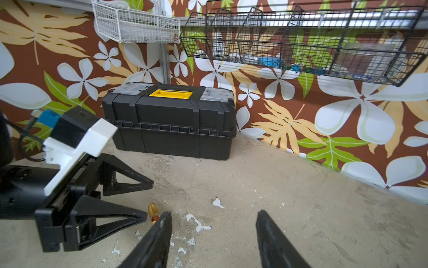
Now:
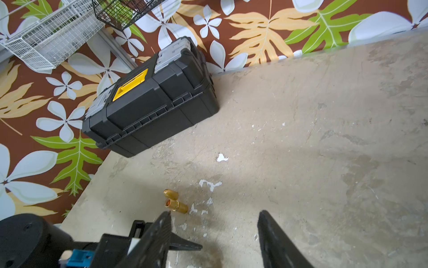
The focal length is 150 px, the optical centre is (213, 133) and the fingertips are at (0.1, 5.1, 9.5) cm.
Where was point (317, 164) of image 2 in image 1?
[307, 257]
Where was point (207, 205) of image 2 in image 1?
[187, 244]
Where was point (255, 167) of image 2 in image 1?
[248, 230]
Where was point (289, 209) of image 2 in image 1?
out of view
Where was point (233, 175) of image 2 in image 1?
[225, 227]
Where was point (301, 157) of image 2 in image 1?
[294, 243]
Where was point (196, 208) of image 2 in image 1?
[174, 241]
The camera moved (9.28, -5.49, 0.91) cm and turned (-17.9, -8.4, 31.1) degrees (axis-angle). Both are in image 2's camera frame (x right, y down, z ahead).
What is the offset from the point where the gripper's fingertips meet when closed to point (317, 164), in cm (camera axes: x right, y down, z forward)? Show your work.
Match in image 1: (307, 257)
Lens distortion: small
Without the rotation = (307, 257) rotated by (17.9, 8.4, -31.1) degrees = (364, 138)
Shift in x = 364 - 317 = 47 px
Pixels from centre = 364 - 213 = 151 px
Depth = (focal length * move right - pixels from centre * move ahead) / shift = (150 * 9.28 - 151 * 0.91) / 47 = (1392 - 137.41) / 47 = 1254.59 / 47 = 26.7 cm
Right of the camera ≈ 18.6 cm
Down from the camera ≈ 5.0 cm
Offset = (right, down, depth) - fingertips = (18.6, 5.0, 26.7) - (0.1, 5.1, 9.5) = (18.5, -0.1, 17.2) cm
Is that point where the fingertips would close? no
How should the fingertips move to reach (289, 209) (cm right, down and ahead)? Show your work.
Match in image 1: out of view, so can't triangulate
Depth ≈ 25.7 cm
Right of the camera ≈ 13.2 cm
Down from the camera ≈ 12.1 cm
Offset = (right, down, depth) - fingertips = (13.2, 12.1, 25.7) - (0.1, 5.1, 9.5) = (13.1, 7.0, 16.2) cm
Is that point where the fingertips would close? no
